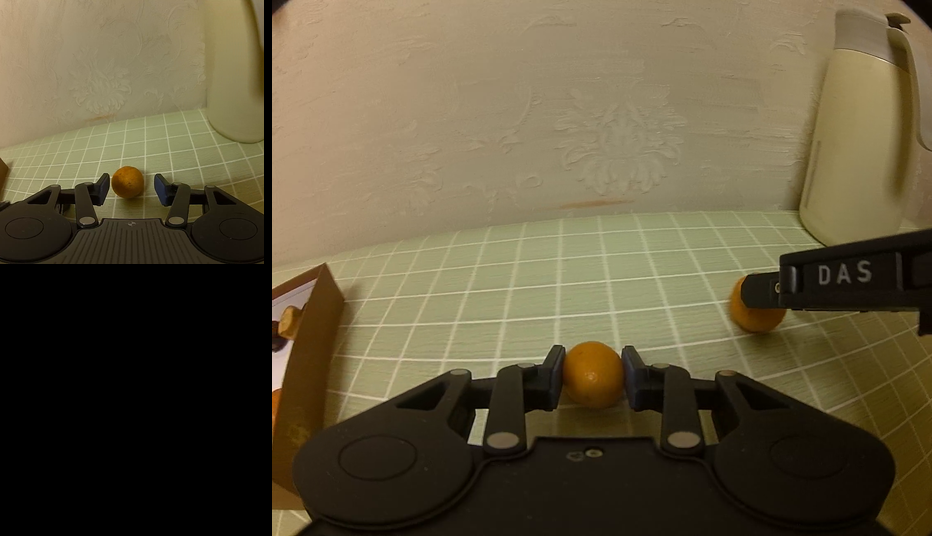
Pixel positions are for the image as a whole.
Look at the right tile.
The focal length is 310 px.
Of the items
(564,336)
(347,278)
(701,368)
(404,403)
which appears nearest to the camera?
(404,403)

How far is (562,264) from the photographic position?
9.64 inches

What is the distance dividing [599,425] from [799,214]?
33.5cm

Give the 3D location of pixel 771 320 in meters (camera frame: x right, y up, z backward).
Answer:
(0.105, -0.024, -0.163)

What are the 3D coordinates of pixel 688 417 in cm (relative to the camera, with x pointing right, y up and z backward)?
(2.3, -3.5, -6.9)

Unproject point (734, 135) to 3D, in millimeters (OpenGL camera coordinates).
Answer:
(149, 155, -282)

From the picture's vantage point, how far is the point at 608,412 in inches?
5.65

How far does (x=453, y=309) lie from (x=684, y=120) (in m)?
0.274

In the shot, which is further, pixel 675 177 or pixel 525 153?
pixel 675 177

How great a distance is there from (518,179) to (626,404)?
9.73 inches

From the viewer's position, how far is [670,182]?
1.034 ft

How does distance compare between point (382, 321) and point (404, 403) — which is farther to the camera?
point (382, 321)

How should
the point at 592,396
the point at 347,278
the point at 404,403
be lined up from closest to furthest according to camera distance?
the point at 404,403, the point at 592,396, the point at 347,278

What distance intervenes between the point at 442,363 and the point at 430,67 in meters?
0.272

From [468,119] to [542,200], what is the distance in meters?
0.118

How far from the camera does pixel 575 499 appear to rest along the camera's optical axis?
0.045 m

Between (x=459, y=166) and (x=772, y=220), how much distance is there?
34.4 cm

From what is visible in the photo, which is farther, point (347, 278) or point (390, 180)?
point (390, 180)

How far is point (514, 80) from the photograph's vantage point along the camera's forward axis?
0.239 metres

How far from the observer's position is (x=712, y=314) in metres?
0.194

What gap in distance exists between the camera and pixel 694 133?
0.282 metres

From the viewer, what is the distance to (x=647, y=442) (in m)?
0.061

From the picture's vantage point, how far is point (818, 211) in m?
0.252
